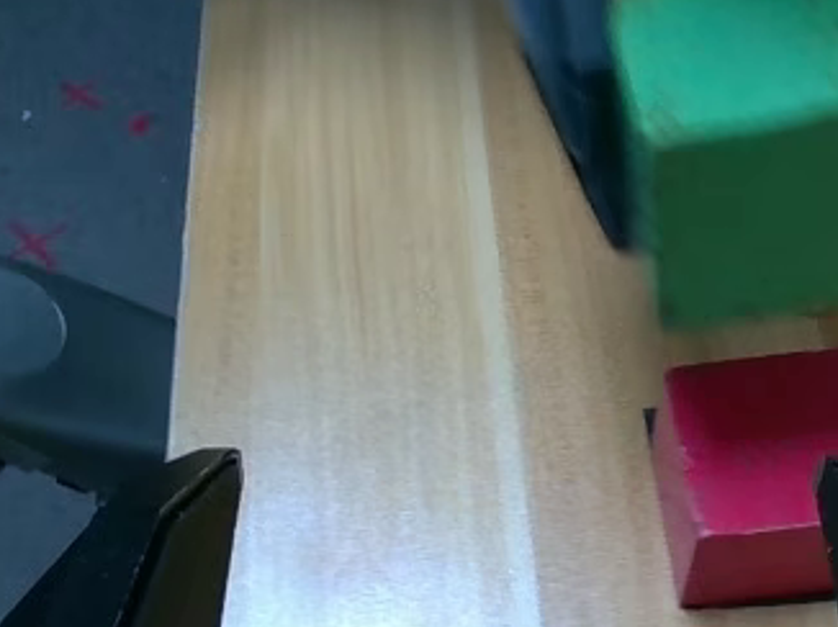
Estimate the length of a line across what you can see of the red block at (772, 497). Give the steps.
True size ~ 5.3 cm
Opposite edges: (756, 357), (784, 597)
Apparent size = sqrt((784 - 756)**2 + (597 - 357)**2) = 242 px
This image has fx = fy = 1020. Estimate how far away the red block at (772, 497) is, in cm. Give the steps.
Depth = focal length * true size / apparent size = 1020 * 5.3 / 242 = 22.3 cm
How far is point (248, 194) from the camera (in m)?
0.305
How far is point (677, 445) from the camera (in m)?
0.213
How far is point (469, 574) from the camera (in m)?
0.239
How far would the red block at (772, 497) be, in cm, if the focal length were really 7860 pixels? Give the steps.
Depth = focal length * true size / apparent size = 7860 * 5.3 / 242 = 172.1 cm
